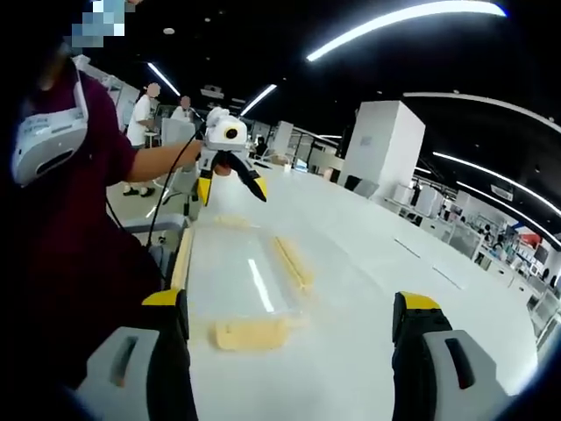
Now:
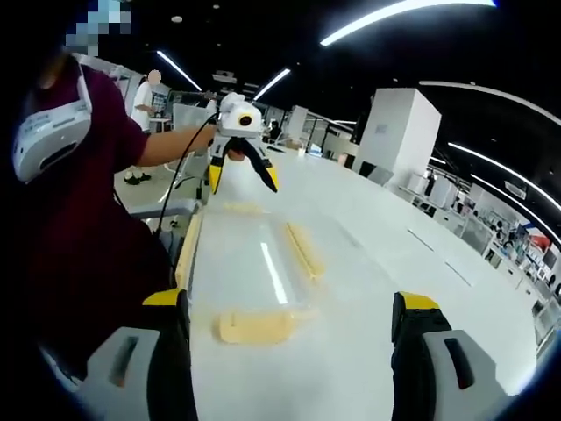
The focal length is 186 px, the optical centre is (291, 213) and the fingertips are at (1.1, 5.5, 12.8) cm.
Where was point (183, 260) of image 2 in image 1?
[178, 272]
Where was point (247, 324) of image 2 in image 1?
[242, 331]
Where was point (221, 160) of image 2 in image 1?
[209, 173]
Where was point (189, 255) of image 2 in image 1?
[183, 267]
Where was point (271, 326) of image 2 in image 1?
[266, 333]
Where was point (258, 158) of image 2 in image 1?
[245, 170]
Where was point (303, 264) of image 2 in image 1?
[293, 274]
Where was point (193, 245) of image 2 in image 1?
[186, 258]
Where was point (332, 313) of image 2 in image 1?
[324, 320]
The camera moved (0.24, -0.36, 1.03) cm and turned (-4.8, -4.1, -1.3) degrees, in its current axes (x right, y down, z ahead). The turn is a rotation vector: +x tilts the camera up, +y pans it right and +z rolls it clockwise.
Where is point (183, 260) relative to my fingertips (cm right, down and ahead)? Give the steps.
Same point in image 1: (178, 272)
Lens distortion: too large to triangulate
Depth: about 16.3 cm
Right of the camera: about -11.0 cm
Down from the camera: about 4.8 cm
From the fingertips = (right, down, depth) - fingertips = (-11.0, 4.8, 16.3) - (1.1, 5.5, 12.8) = (-12.1, -0.7, 3.5) cm
Between the fingers? no
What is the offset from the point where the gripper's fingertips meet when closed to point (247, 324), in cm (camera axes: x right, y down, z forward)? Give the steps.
Same point in image 1: (242, 331)
Lens distortion: too large to triangulate
Depth: about 13.5 cm
Right of the camera: about -3.7 cm
Down from the camera: about 9.5 cm
From the fingertips = (right, down, depth) - fingertips = (-3.7, 9.5, 13.5) - (1.1, 5.5, 12.8) = (-4.8, 4.0, 0.7) cm
Between the fingers? no
